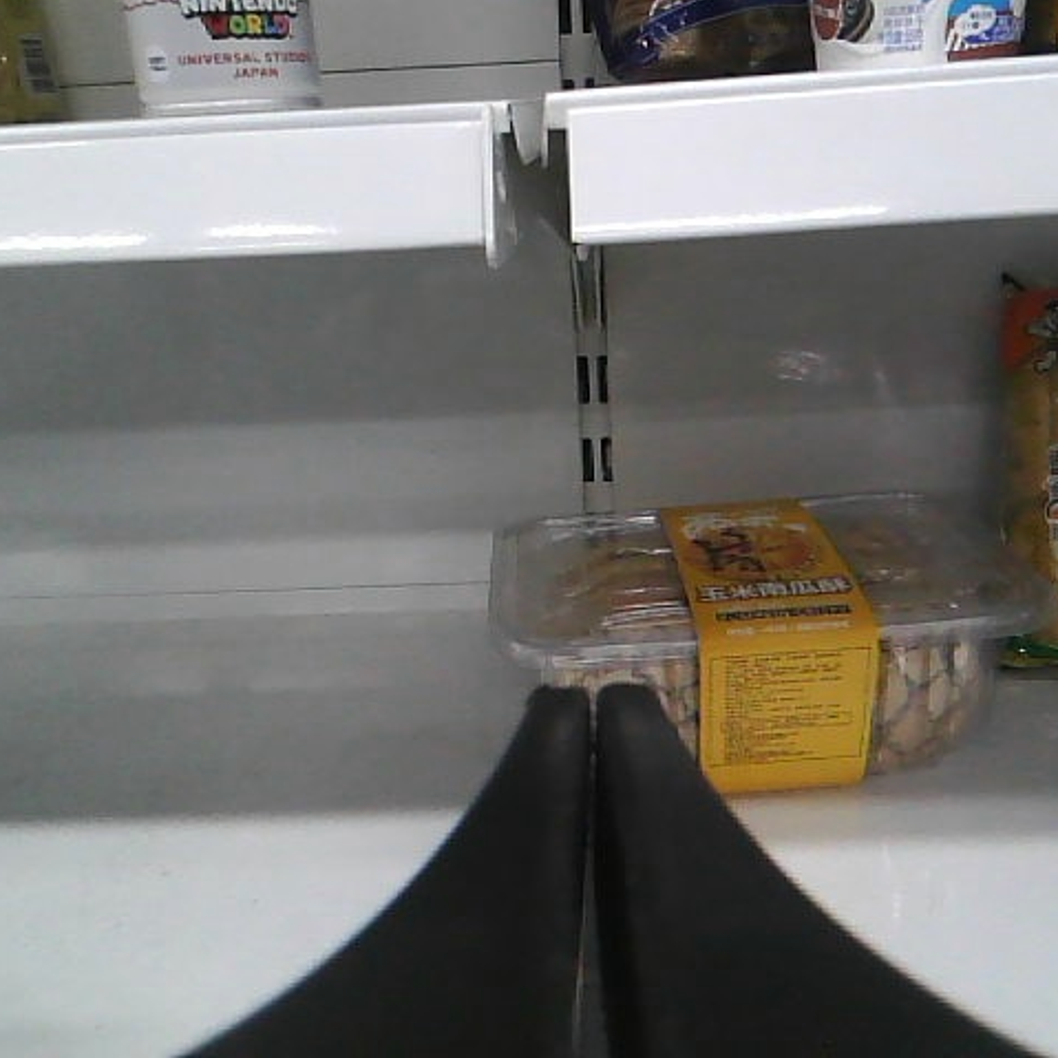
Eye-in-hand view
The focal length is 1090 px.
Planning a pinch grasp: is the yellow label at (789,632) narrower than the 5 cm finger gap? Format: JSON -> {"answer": false}
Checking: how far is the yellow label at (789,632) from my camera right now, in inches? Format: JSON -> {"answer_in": 17.4}
